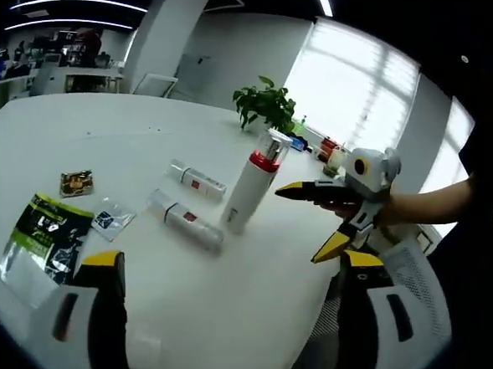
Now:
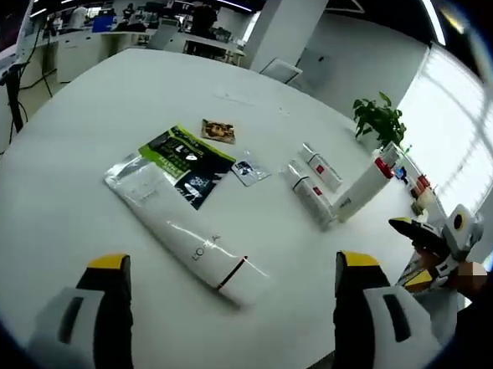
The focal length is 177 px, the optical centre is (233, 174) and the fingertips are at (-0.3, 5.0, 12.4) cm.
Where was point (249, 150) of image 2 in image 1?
[107, 195]
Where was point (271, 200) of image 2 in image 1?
[141, 246]
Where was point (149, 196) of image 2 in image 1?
[28, 288]
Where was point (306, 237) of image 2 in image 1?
[195, 271]
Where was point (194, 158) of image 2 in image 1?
[55, 227]
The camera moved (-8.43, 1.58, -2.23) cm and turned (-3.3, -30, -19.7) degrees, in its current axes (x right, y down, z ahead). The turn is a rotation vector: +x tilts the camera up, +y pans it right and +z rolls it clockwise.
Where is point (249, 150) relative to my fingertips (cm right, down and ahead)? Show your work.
Match in image 1: (107, 195)
Lens distortion: too large to triangulate
Depth by eye ≈ 31.9 cm
Right of the camera ≈ 2.9 cm
Down from the camera ≈ -4.5 cm
From the fingertips = (right, down, depth) − fingertips = (2.9, -4.5, 31.9) − (-0.3, 5.0, 12.4) = (3.2, -9.5, 19.5) cm
If I closed now, would that point be between the fingertips? no
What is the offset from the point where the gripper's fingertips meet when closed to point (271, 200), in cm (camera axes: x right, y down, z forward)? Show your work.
Match in image 1: (141, 246)
Lens distortion: too large to triangulate
Depth by eye ≈ 25.2 cm
Right of the camera ≈ 5.6 cm
Down from the camera ≈ 3.8 cm
From the fingertips = (right, down, depth) − fingertips = (5.6, 3.8, 25.2) − (-0.3, 5.0, 12.4) = (5.9, -1.2, 12.8) cm
If I closed now, would that point be between the fingertips? no
